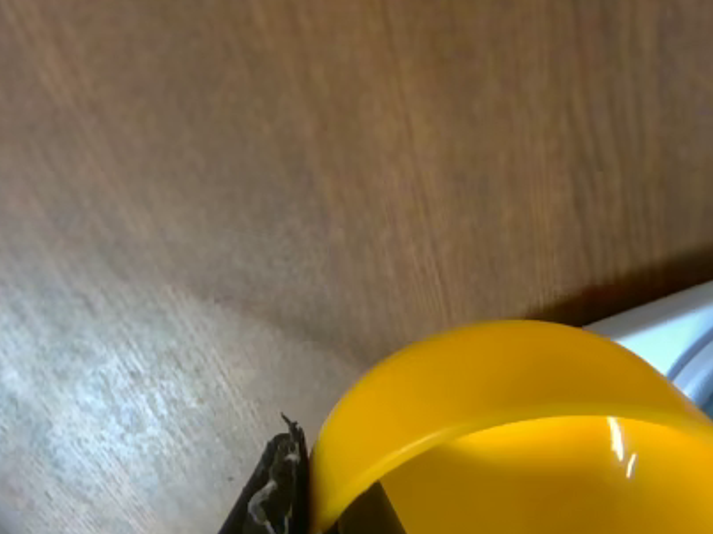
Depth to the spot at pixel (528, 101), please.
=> Estimated at 21.7 cm.
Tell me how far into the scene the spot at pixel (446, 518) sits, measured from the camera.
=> Around 10.7 cm.
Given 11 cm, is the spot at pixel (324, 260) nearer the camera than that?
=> no
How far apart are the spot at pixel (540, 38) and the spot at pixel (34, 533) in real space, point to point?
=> Best guess: 31.6 cm.
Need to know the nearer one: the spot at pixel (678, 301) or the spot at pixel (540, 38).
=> the spot at pixel (540, 38)
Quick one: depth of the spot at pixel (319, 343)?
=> Its depth is about 25.2 cm.
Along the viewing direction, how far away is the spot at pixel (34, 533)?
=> Its depth is about 27.4 cm.
